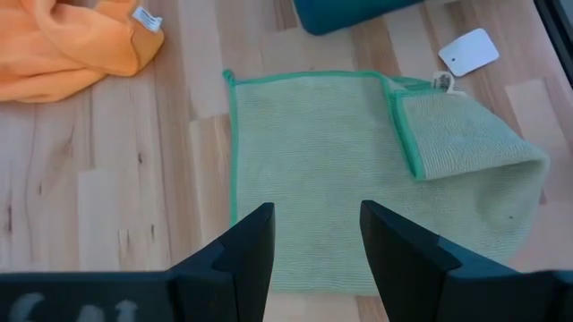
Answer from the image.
**How far ahead of the fingertips is the green towel at [349, 137], measured along the gripper's pointing direction?
Options: 174mm | 312mm**
174mm

**Where is the orange towel at [68, 44] vertically relative to where my hand is pointing, in the wrist camera image?
Options: 71mm down | 71mm up**
71mm up

**In gripper-forward terms, how far away is the white care tag at [470, 53] from the tips?
Options: 97mm | 423mm | 203mm**
203mm

